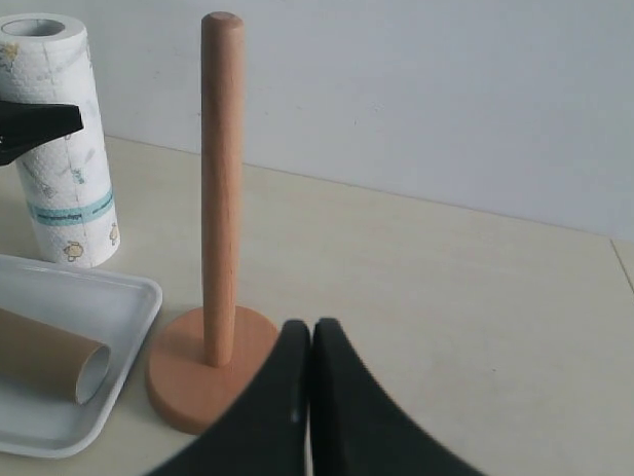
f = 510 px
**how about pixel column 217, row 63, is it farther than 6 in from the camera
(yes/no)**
Yes

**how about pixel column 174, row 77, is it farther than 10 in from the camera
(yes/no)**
Yes

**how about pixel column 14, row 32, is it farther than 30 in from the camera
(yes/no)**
No

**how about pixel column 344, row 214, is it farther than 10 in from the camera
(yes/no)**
Yes

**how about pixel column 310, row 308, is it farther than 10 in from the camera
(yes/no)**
Yes

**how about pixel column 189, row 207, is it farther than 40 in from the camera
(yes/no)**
No

